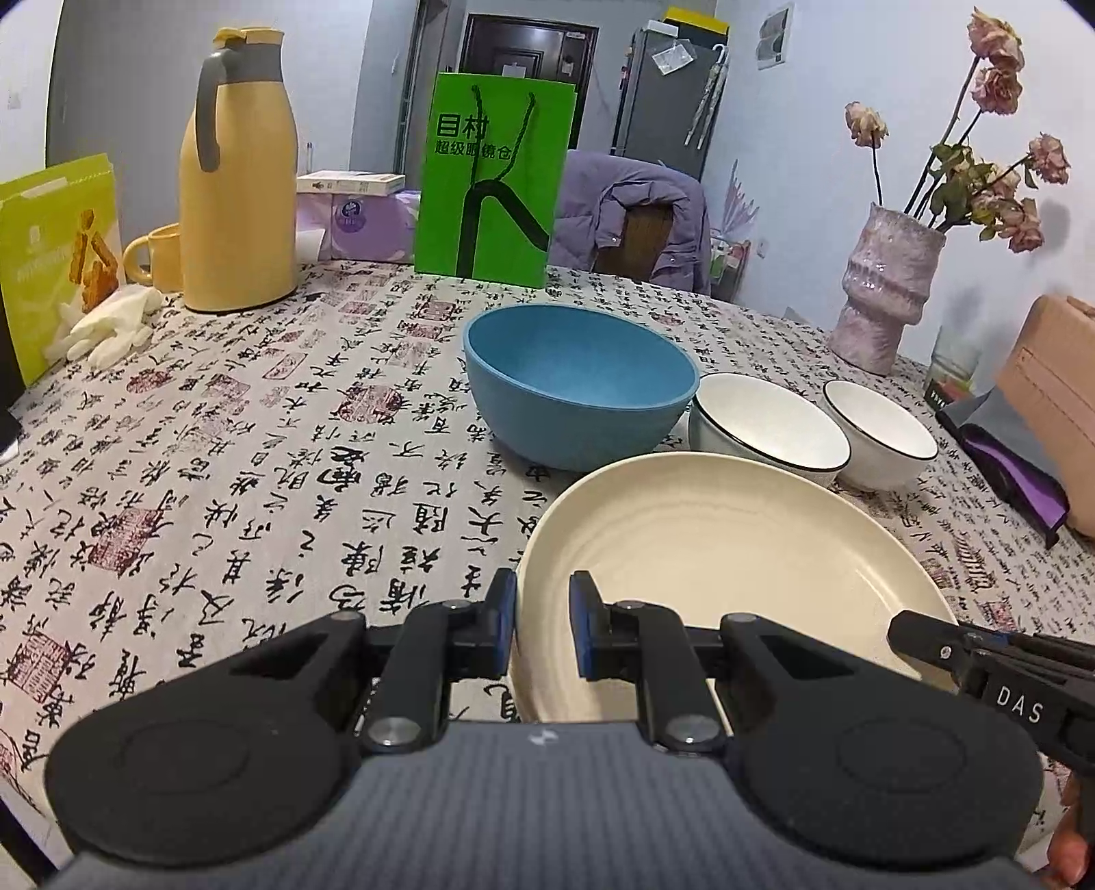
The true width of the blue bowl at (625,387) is 0.120 m.
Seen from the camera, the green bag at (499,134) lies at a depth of 0.527 m.
